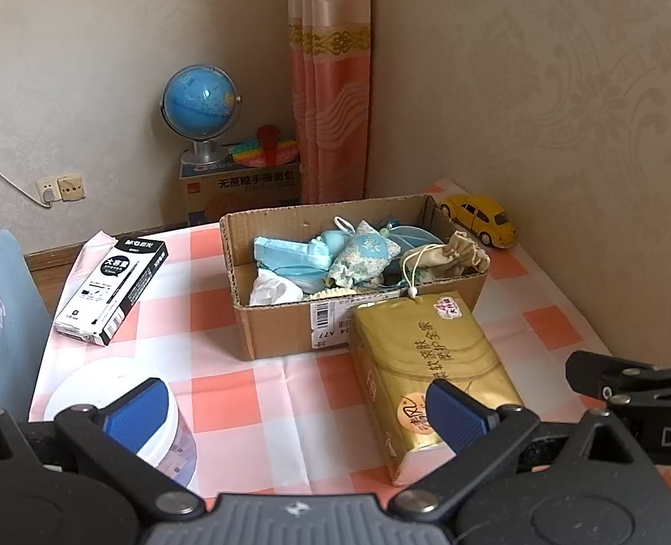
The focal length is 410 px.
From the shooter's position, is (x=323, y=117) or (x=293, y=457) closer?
(x=293, y=457)

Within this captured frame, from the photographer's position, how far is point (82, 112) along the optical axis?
39.23 inches

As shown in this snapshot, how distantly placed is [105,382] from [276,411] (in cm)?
13.4

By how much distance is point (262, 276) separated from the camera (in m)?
0.372

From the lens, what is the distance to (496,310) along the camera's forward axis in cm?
40.5

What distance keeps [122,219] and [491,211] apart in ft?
3.967

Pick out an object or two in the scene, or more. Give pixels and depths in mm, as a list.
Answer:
- globe (201, 111): 956 mm
- black-and-white pen box (113, 291): 379 mm
- beige drawstring bag (457, 254): 353 mm
- yellow toy car (479, 219): 497 mm
- open cardboard box (279, 326): 321 mm
- patterned blue pouch (363, 251): 367 mm

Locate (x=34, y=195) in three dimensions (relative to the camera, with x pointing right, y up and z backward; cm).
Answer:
(-100.4, 27.2, -108.4)

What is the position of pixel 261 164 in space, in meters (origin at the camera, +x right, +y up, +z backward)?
(-0.196, 0.293, -1.062)

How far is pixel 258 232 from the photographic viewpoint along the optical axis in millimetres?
413

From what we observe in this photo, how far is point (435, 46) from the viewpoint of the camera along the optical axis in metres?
0.596

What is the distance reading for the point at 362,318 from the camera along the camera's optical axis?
0.309 metres

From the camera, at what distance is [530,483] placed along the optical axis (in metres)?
0.062

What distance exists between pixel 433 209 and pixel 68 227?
1.294m

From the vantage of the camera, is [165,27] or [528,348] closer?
[528,348]

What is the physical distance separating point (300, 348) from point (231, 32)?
1.061 meters

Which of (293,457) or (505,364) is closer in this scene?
(293,457)

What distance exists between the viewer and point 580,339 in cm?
37.2
